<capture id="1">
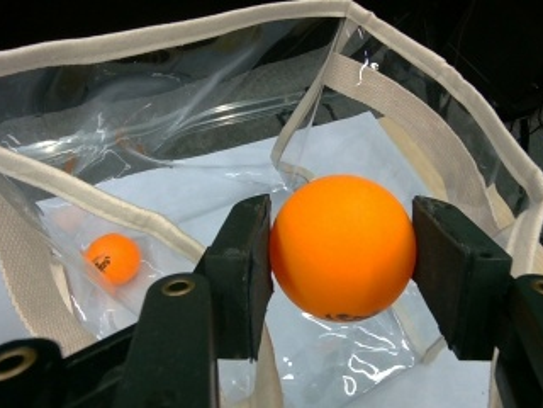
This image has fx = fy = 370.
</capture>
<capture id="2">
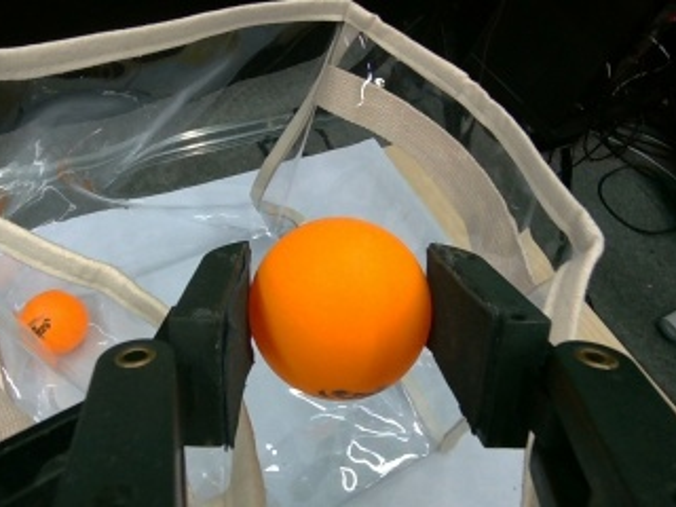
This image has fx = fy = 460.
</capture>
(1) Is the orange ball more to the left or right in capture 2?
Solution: left
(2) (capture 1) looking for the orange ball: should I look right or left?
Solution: left
